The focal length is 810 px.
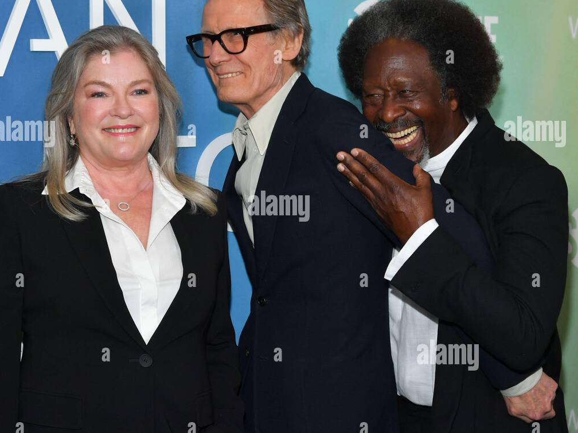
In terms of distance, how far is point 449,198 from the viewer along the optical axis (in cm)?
261

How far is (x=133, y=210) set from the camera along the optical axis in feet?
8.81

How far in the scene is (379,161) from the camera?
255 cm

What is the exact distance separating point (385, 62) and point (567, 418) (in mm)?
2355

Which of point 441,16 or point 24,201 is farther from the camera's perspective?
point 441,16

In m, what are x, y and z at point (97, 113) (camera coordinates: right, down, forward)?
(-0.62, -0.33, 2.61)

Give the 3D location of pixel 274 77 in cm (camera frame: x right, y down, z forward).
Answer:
(-5, -49, 286)

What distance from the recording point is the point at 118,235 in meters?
2.58

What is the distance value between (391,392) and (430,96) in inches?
40.6

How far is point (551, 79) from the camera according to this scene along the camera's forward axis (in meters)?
4.06

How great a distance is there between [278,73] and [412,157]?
21.9 inches

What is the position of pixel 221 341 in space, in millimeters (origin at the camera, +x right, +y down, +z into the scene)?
(-232, 432, 2782)

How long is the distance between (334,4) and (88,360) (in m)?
2.05

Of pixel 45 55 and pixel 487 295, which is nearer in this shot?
pixel 487 295

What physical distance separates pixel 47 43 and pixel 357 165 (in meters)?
1.52

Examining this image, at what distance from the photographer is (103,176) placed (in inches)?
107

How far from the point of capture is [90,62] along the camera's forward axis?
8.69 ft

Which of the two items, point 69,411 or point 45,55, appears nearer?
point 69,411

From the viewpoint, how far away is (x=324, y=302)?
2647mm

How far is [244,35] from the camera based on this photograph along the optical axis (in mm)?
2820

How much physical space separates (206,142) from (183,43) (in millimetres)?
440
